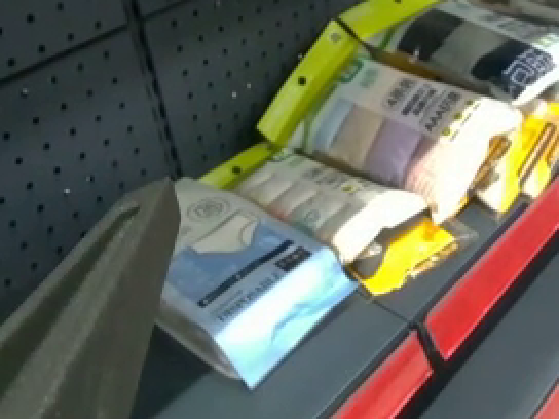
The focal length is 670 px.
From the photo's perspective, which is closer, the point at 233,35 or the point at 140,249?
the point at 140,249

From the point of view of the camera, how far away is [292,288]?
0.52 metres

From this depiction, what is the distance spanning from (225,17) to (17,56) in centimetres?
19.8

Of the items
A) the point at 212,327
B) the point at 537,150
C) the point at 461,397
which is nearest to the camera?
the point at 212,327

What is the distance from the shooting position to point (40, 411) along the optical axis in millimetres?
88

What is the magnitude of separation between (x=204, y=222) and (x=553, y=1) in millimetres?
562

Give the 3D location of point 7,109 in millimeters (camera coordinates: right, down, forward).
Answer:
(-210, -77, 572)

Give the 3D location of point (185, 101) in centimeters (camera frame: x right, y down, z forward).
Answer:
(-8.9, -10.4, 69.0)

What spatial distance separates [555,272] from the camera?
102.7 centimetres

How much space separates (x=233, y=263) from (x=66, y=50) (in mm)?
222

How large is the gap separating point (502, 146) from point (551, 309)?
1.559ft

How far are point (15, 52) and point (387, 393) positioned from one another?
0.39m

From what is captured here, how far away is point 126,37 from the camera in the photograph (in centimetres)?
61.5

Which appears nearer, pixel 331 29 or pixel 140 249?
pixel 140 249

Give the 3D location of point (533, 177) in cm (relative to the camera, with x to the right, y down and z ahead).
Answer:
(24.0, -3.0, 61.9)

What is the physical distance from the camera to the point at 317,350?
521 mm

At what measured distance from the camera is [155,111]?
0.67 metres

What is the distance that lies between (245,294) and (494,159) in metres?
0.27

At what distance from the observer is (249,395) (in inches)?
19.67

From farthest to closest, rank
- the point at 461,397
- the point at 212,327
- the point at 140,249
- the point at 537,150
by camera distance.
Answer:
the point at 461,397
the point at 537,150
the point at 212,327
the point at 140,249

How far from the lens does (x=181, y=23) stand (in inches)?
25.43

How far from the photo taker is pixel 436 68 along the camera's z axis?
2.178 ft

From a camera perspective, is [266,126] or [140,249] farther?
[266,126]
